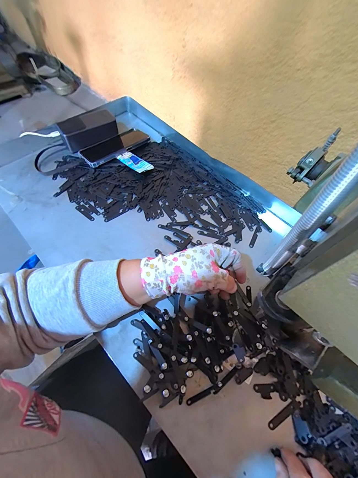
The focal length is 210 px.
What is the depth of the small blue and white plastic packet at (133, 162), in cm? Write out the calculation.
Opposite edges: (116, 157), (153, 168)
Actual size ≈ 8.8 cm
Size in the image = sqrt((153 - 116)^2 + (168 - 157)^2) = 39 px
Distance = focal length * actual size / size in the image = 210 * 8.8 / 39 = 47.4 cm
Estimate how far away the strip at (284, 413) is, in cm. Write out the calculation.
Opposite edges: (269, 428), (299, 401)
Actual size ≈ 5.3 cm
Size in the image = sqrt((299 - 269)^2 + (428 - 401)^2) = 40 px
Distance = focal length * actual size / size in the image = 210 * 5.3 / 40 = 27.8 cm
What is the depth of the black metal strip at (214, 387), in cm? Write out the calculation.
Opposite edges: (187, 405), (242, 366)
Actual size ≈ 9.0 cm
Size in the image = sqrt((242 - 187)^2 + (405 - 366)^2) = 67 px
Distance = focal length * actual size / size in the image = 210 * 9.0 / 67 = 28.2 cm
